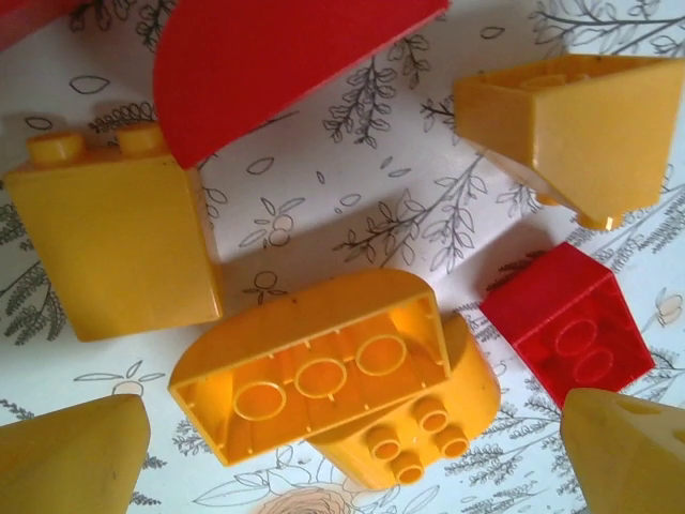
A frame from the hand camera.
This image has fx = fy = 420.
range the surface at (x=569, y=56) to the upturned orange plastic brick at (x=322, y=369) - 10 cm
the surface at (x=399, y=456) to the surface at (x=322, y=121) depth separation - 3 cm
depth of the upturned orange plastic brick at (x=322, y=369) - 10 cm
